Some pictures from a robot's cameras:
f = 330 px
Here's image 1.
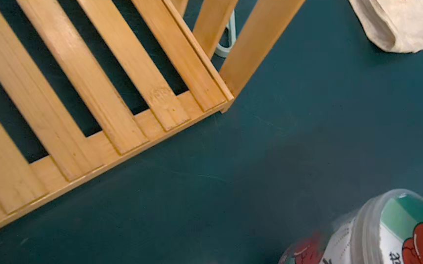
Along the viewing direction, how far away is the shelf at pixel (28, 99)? 8.3 in
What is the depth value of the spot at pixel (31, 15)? 9.0 in
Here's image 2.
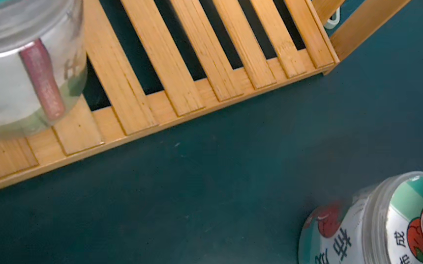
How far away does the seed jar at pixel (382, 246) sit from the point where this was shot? 5.9 in
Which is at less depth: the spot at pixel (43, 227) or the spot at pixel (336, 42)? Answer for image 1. the spot at pixel (43, 227)
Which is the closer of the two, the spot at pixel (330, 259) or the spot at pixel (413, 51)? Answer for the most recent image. the spot at pixel (330, 259)
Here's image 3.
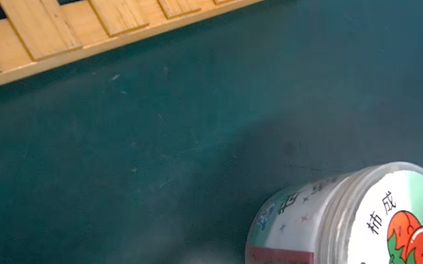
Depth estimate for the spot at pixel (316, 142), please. 8.5 in
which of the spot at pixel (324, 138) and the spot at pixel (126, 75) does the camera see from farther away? the spot at pixel (324, 138)
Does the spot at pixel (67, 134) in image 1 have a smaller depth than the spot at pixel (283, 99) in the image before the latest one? yes
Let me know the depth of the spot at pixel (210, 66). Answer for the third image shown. 8.0 in
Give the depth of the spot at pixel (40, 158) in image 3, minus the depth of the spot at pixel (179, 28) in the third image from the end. -3.6 in
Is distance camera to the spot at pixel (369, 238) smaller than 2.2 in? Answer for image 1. no
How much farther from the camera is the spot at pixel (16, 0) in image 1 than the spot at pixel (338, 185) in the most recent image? 4.5 in
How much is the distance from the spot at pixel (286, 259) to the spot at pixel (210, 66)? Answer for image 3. 4.4 in
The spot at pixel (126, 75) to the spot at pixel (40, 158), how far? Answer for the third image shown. 2.1 in
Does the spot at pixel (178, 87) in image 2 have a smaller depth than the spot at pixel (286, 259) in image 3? no
